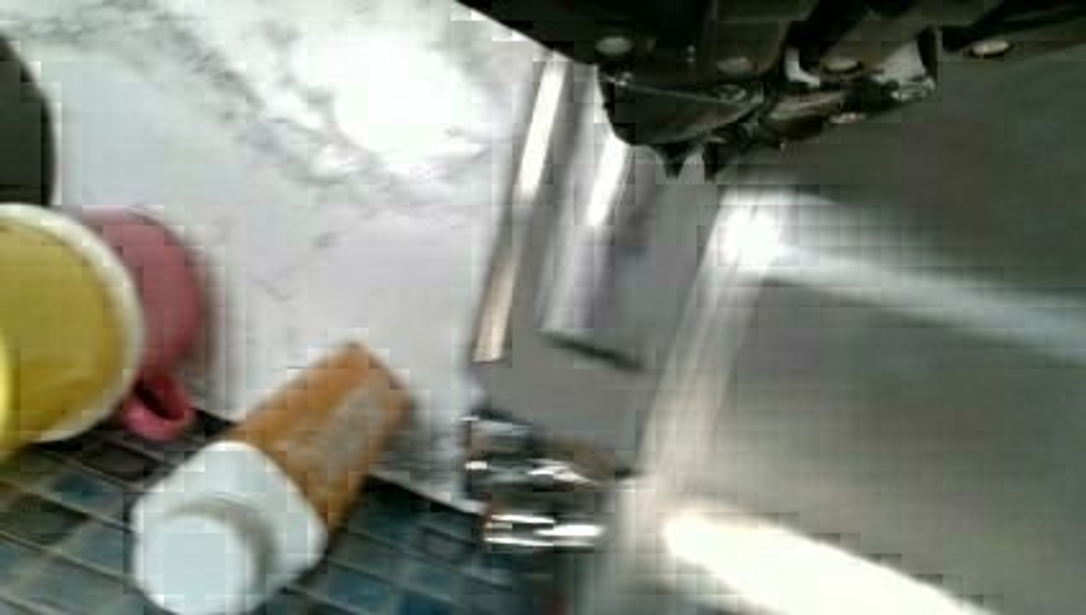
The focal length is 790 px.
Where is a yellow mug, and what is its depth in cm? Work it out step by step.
Pixel: (70, 301)
Edges: (71, 219), (71, 434)
Span in the image = 434 − 219 = 215 px
True span ≈ 9.8 cm
Depth = focal length × true span / span in the image = 790 × 9.8 / 215 = 36.0 cm
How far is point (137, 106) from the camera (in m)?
0.427
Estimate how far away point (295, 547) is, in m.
0.275
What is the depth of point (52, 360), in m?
0.317
